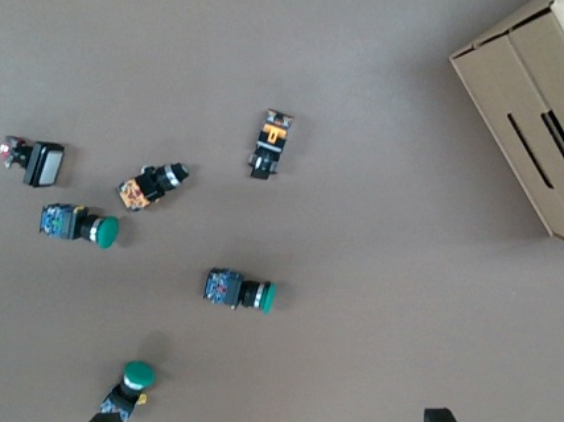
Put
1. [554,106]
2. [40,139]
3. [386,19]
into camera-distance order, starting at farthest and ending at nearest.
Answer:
[40,139] > [386,19] > [554,106]

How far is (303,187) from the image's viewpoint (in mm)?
593

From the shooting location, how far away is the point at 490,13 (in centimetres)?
55.0

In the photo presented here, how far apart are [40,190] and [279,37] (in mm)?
328

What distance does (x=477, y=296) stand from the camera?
0.60m

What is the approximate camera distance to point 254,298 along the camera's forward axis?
59.0cm

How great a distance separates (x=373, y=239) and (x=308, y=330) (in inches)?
5.41

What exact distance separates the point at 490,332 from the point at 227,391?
0.34 m

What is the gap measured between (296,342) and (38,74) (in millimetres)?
429

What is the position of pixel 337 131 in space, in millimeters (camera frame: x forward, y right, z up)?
(580, 63, 90)

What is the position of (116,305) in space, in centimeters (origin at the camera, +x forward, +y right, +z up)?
(62.9, -20.1, -11.6)

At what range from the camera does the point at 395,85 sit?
56.8 centimetres

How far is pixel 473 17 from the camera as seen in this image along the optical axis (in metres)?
0.55

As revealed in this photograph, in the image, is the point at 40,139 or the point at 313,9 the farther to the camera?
the point at 40,139

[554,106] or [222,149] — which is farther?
[222,149]

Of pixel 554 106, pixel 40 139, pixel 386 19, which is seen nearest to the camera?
pixel 554 106

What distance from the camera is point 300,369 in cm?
62.9

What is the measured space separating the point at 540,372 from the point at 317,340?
0.927ft

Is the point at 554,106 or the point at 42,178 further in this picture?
the point at 42,178

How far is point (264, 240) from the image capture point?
60.5 centimetres

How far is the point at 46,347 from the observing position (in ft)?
2.11

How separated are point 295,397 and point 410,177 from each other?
30.9 centimetres

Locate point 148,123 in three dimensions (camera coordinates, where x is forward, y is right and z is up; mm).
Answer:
(591, -150, 99)
